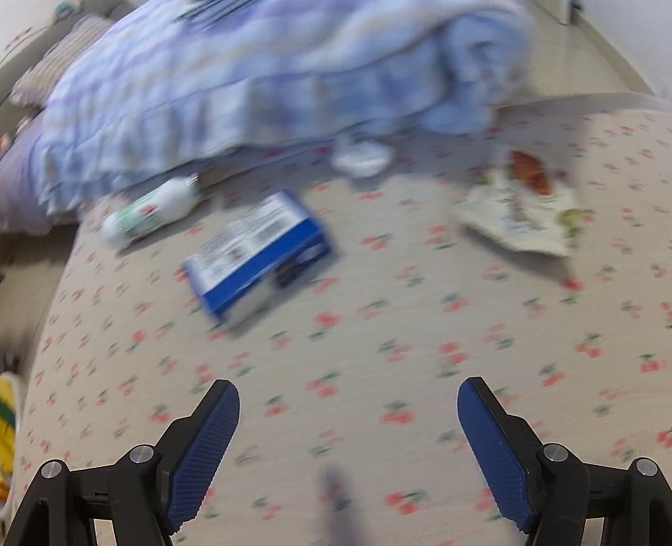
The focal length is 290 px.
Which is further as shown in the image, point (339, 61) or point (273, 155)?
point (273, 155)

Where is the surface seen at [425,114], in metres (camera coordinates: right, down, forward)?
(0.069, -0.124, 0.219)

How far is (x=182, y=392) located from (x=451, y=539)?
7.74 inches

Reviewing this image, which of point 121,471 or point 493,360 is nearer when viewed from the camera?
point 121,471

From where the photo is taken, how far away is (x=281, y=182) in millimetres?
291

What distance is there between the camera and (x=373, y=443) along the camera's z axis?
0.15m

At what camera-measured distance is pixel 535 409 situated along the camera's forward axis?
0.448ft

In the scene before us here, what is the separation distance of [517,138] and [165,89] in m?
0.32

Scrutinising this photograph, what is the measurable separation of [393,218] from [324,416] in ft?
0.48

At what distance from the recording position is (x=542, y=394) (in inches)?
5.48

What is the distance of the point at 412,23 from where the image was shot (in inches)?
5.91

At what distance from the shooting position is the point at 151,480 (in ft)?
0.19

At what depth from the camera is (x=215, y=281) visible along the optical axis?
7.23 inches

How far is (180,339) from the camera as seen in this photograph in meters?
0.22

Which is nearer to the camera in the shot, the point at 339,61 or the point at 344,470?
the point at 344,470

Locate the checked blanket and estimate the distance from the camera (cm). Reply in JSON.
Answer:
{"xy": [255, 76], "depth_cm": 20.2}

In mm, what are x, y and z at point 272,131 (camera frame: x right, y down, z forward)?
(-51, -113, 233)

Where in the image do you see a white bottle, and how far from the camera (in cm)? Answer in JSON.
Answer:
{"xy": [152, 209], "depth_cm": 24.1}

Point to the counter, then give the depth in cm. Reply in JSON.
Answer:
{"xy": [394, 439], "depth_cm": 15.2}

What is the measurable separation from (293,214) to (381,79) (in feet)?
0.39

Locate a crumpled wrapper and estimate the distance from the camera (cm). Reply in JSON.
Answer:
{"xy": [520, 207], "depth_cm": 19.6}
